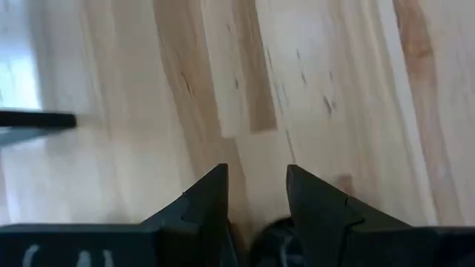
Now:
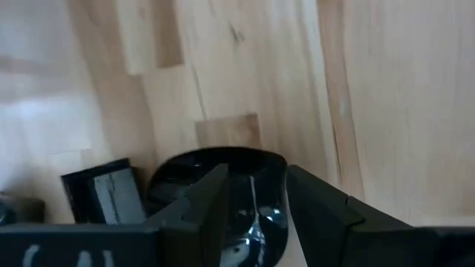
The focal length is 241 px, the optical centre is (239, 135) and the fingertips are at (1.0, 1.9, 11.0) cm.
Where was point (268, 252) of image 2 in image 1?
out of view
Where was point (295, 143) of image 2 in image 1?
[392, 203]
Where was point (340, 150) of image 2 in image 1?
[441, 211]
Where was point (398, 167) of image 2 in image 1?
out of view
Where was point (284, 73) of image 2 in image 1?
[378, 138]
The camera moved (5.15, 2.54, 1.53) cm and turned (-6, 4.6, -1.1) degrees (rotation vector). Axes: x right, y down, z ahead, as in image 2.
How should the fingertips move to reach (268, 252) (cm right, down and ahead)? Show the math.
Match in image 1: out of view, so can't triangulate
Estimated depth ≈ 14.7 cm
Right of the camera = (x - centre x) * depth / focal length = (268 - 239) * 14.7 / 241 = 1.8 cm
Down from the camera = (y - centre y) * depth / focal length = (252 - 135) * 14.7 / 241 = 7.1 cm
Offset = (right, down, depth) - fingertips = (1.8, 7.1, 14.7) - (1.0, 1.9, 11.0) = (0.8, 5.2, 3.7) cm
Would the fingertips close on that exact spot? no
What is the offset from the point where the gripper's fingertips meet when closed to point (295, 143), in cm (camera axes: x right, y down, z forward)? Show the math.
Match in image 1: (392, 203)
Lens distortion: small
Without the rotation = (392, 203) rotated by (6, -4.6, 1.1) degrees = (362, 177)
Shift in x = 362 - 295 = 67 px
Pixels from centre = 362 - 239 = 123 px
Depth = (focal length * move right - pixels from centre * move ahead) / shift = (241 * 5.15 - 123 * 1.53) / 67 = (1241.15 - 188.19) / 67 = 1052.96 / 67 = 15.7 cm
Right of the camera = (x - centre x) * depth / focal length = (295 - 239) * 15.7 / 241 = 3.6 cm
Down from the camera = (y - centre y) * depth / focal length = (143 - 135) * 15.7 / 241 = 0.5 cm
Offset = (right, down, depth) - fingertips = (3.6, 0.5, 15.7) - (1.0, 1.9, 11.0) = (2.6, -1.4, 4.7) cm
Would the fingertips close on that exact spot? no
